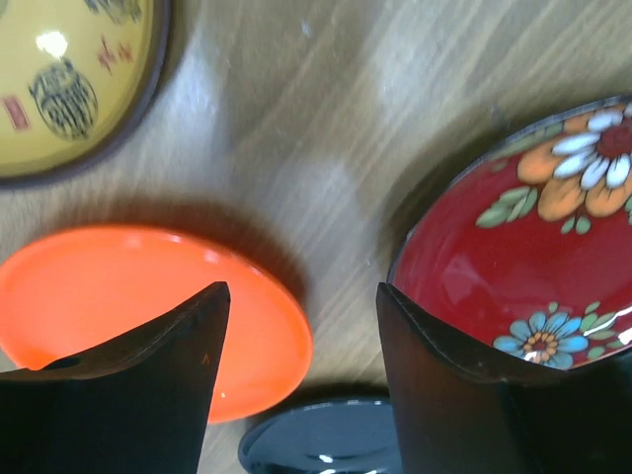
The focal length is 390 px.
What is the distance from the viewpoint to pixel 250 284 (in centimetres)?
17.9

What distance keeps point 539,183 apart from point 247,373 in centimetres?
18.1

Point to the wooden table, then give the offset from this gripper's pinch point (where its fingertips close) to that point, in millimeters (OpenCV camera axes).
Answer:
(326, 148), offset (9, -54, -1)

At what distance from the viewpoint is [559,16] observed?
0.402ft

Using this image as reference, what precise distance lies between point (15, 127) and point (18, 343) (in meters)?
0.11

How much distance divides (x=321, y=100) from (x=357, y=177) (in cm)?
3.5

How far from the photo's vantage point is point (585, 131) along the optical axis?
13.4 cm

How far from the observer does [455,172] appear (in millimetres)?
157

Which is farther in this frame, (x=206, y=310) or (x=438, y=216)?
(x=438, y=216)

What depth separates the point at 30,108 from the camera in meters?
0.13

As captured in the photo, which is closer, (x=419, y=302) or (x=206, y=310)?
(x=206, y=310)

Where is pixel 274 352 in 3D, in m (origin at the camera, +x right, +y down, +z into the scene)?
(-0.024, 0.060, 0.211)

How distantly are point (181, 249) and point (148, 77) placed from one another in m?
0.07

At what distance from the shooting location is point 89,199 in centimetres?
15.8

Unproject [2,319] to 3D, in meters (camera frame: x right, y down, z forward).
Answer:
(-0.145, 0.036, 0.175)

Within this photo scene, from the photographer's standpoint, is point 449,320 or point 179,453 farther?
point 449,320

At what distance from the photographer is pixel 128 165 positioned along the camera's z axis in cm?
14.9

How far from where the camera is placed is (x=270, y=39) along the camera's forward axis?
0.406 ft
